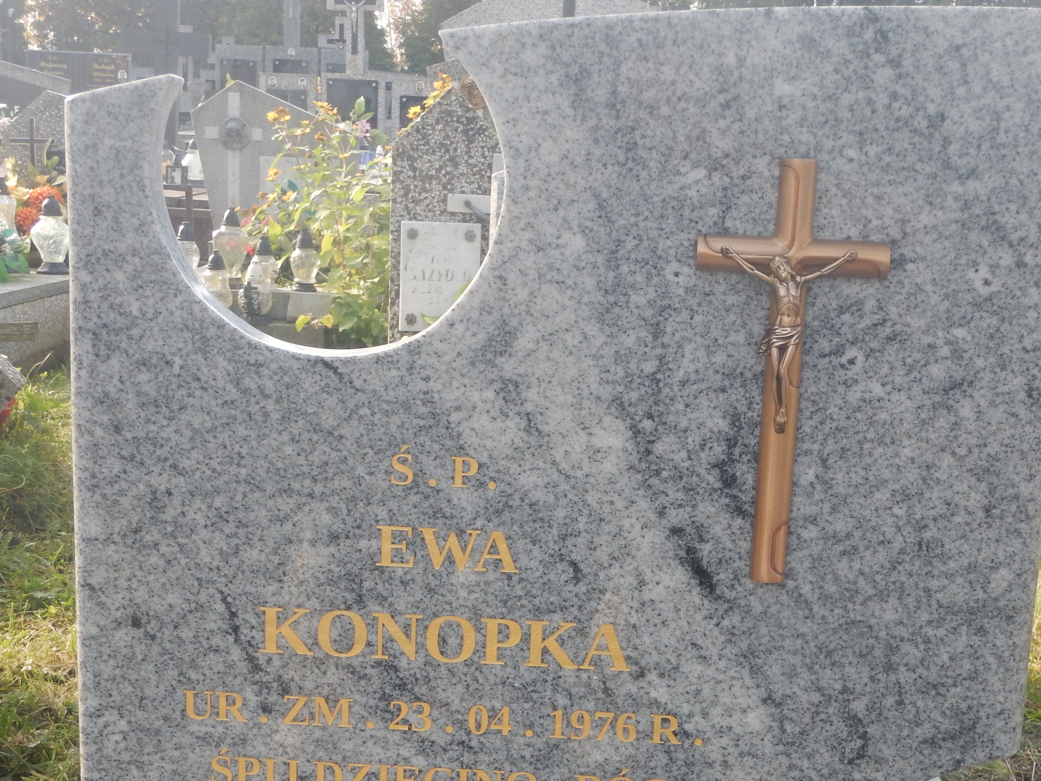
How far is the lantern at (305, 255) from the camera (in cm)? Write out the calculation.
Edges: (300, 229), (313, 291)
Real size ≈ 26.5 cm
Size in the image = √((313 − 300)² + (291 − 229)²) = 63 px
Focal length ≈ 1670 px
Depth = focal length × real size / size in the image = 1670 × 26.5 / 63 = 702.5 cm
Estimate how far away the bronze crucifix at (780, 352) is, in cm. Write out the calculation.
Edges: (869, 241), (753, 580)
Real size ≈ 33.6 cm
Size in the image = √((869 − 753)² + (580 − 241)²) = 358 px
Depth = focal length × real size / size in the image = 1670 × 33.6 / 358 = 156.7 cm
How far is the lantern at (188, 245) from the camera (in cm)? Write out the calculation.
Edges: (183, 222), (194, 268)
Real size ≈ 18.7 cm
Size in the image = √((194 − 183)² + (268 − 222)²) = 47 px
Depth = focal length × real size / size in the image = 1670 × 18.7 / 47 = 664.4 cm
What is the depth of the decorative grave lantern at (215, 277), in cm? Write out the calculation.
Edges: (211, 254), (231, 308)
Real size ≈ 21.5 cm
Size in the image = √((231 − 211)² + (308 − 254)²) = 58 px
Depth = focal length × real size / size in the image = 1670 × 21.5 / 58 = 619.1 cm
